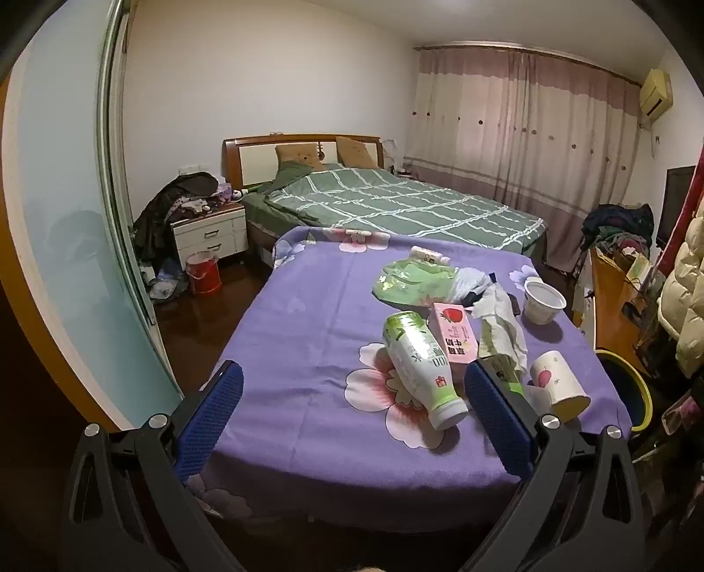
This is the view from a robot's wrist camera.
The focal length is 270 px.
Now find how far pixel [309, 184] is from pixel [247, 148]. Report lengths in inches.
26.6 in
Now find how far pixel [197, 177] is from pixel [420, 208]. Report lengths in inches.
65.0 in
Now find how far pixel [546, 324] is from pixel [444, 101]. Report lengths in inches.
139.9 in
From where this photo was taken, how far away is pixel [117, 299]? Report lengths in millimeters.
565 mm
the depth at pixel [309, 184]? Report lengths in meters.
2.064 m
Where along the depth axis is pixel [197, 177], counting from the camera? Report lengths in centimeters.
166.6 cm
